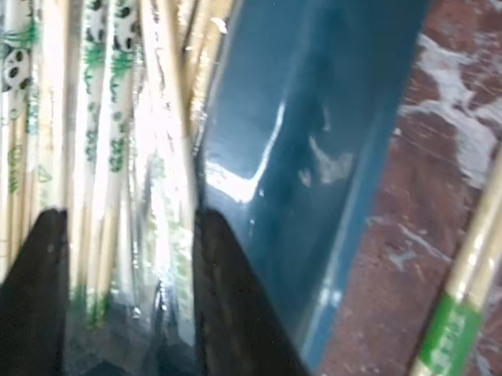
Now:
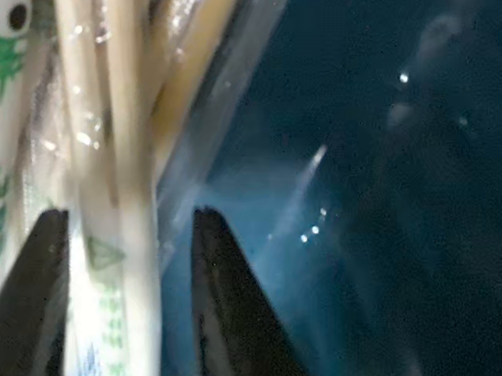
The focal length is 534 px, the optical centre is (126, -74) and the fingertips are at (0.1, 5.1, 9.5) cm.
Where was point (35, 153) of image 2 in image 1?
[137, 111]
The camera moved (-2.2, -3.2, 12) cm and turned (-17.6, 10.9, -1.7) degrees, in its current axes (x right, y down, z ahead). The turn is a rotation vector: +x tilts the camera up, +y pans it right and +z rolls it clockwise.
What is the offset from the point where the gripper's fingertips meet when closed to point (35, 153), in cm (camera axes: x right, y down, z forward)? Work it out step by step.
Same point in image 1: (137, 111)
Lens distortion: small
With the camera's turn undone = (137, 111) rotated by (17.6, -10.9, 1.7) degrees = (33, -60)
Shift in y = -60 − 153 = -213 px
Pixels from centre = -60 − (-74) = 14 px
Depth = (focal length × move down − pixels from centre × move ahead) / shift = (534 × (-3.2) − 14 × 12) / (-213) = (-1708.8 − 168) / (-213) = -1876.8 / (-213) = 8.8 cm
Right of the camera ≈ -1.5 cm
Down from the camera ≈ 3.5 cm
Offset = (right, down, depth) − fingertips = (-1.5, 3.5, 8.8) − (0.1, 5.1, 9.5) = (-1.6, -1.6, -0.7) cm
Between the fingers? maybe
